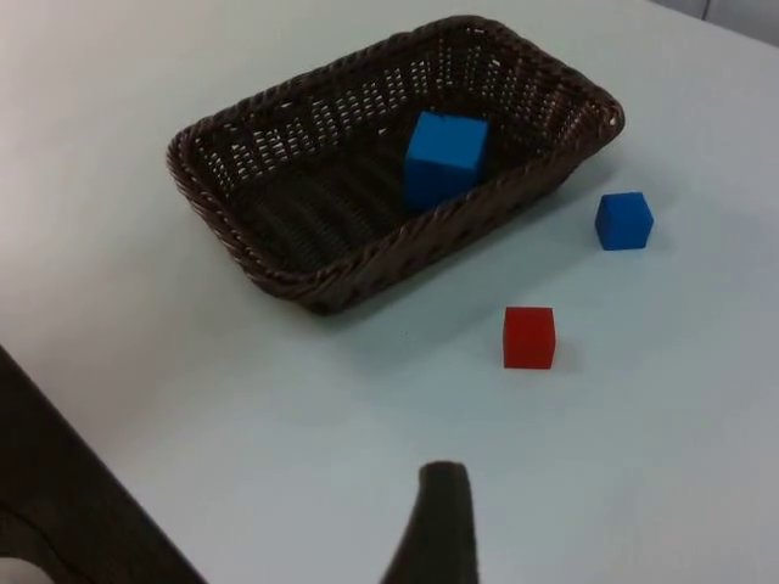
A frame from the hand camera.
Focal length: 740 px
If the camera pans right, will the block at pixel (x=528, y=325) drift toward the middle of the frame? Format: JSON
Answer: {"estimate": "yes"}
If a camera held a short fixed distance away must tile images to capture a whole object, which of the block at pixel (x=528, y=325) or the basket at pixel (x=290, y=173) would need fewer tiles? Format: JSON
Answer: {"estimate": "the block"}
If a lid made to fit the basket at pixel (x=290, y=173) were put over the block at pixel (x=528, y=325), would it be too small? Format: JSON
Answer: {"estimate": "no"}
Were the block at pixel (x=528, y=325) exchanged with an item placed at the very middle of the picture, in which direction, left or right, would the item be carried? Format: JSON
Answer: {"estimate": "right"}
